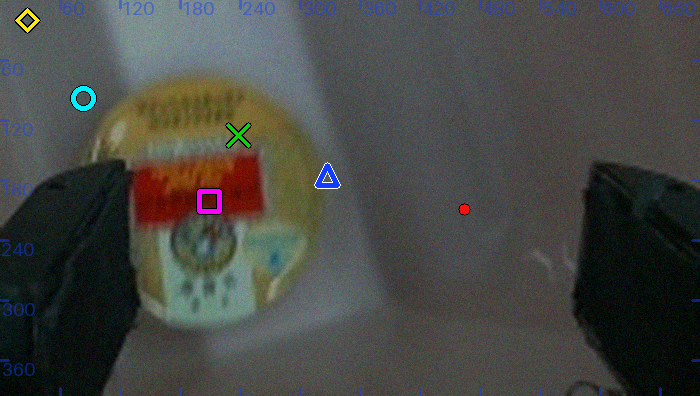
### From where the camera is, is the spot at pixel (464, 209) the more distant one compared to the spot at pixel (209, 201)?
yes

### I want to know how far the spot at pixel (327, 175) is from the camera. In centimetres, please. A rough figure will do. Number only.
25

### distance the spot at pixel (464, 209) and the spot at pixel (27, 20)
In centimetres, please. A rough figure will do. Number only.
15

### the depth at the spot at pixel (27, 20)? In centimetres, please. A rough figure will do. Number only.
23

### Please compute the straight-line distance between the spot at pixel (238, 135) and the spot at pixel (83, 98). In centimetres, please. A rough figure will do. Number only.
5

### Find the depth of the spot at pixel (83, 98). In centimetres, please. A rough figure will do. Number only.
24

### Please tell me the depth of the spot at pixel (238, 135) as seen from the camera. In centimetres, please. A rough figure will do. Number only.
22

